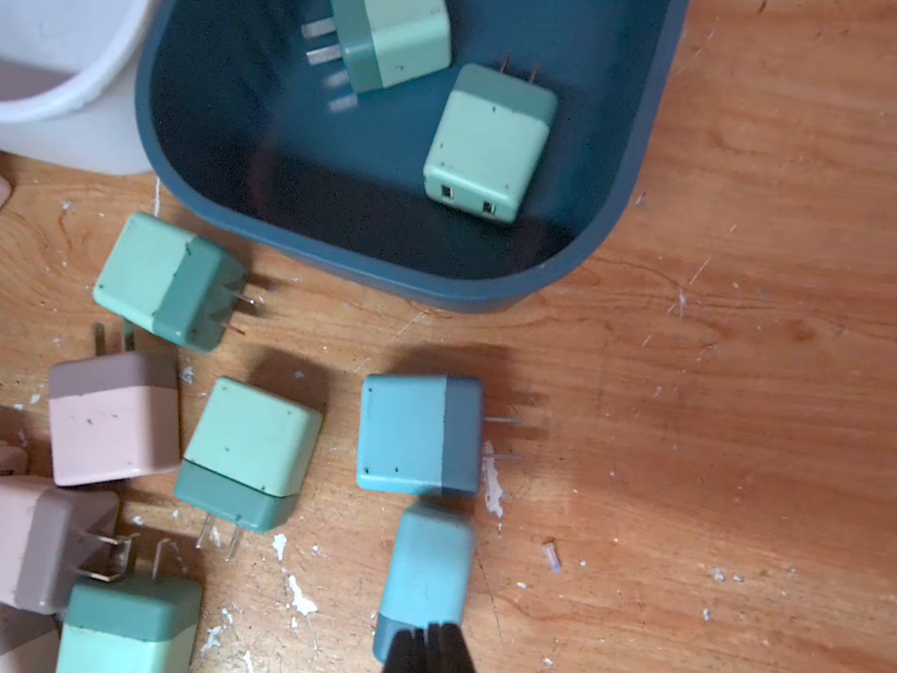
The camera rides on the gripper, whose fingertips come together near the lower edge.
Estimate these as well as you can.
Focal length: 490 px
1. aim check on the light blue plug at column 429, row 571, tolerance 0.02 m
No.
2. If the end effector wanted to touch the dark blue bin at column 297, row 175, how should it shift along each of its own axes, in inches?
2.4 in to the left; 2.5 in up; 6.8 in forward.
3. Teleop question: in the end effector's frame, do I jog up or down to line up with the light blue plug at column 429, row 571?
Down.
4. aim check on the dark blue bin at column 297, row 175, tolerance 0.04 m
No.
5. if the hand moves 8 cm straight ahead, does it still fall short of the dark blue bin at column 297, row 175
Yes.
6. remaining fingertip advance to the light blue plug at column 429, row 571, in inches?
2.3 in.
